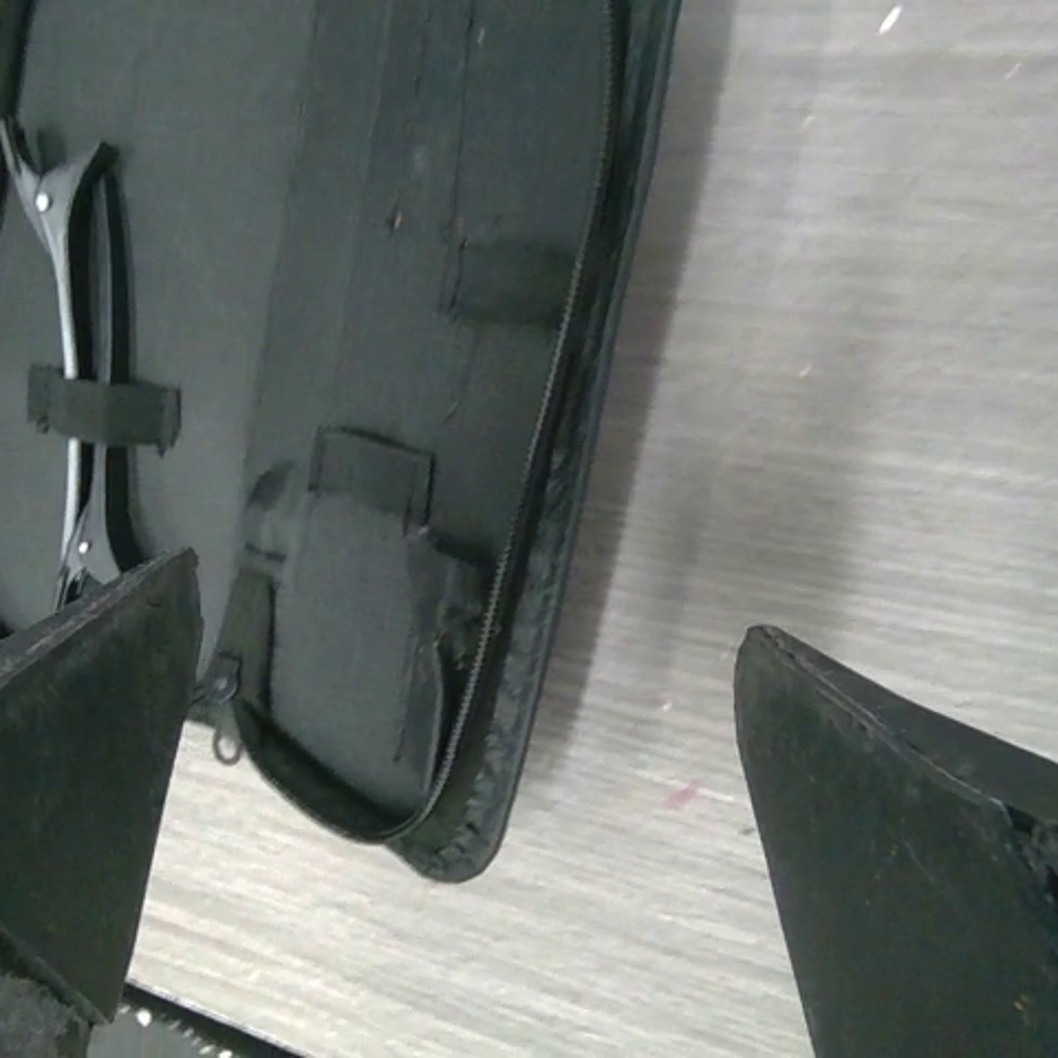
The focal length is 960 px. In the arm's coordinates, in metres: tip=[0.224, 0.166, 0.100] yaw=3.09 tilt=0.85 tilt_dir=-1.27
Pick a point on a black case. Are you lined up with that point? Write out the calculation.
Black case: at (369, 210)
Where the gripper would land if lowered vertically: (550, 593)
Gap right in the picture ≈ -0.056 m
Gap up in the picture ≈ 0.086 m
Picture right, in the arm's axes = (cos(yaw), sin(yaw)) = (cos(3.09), sin(3.09)) = (-0.999, 0.052)
Picture up, in the arm's axes = (-sin(yaw), cos(yaw)) = (-0.052, -0.999)
Move = gap right × picture right + gap up × picture up = -0.056 × (-0.999, 0.052) + 0.086 × (-0.052, -0.999) = (0.051, -0.089) m
New position = tip + move = (0.224, 0.166) + (0.051, -0.089) = (0.275, 0.077) m
Distance to move = √(0.051² + (-0.089)²) = 0.103 m
Lined up (within 0.02 m)? 0.103 ≥ 0.02, so no
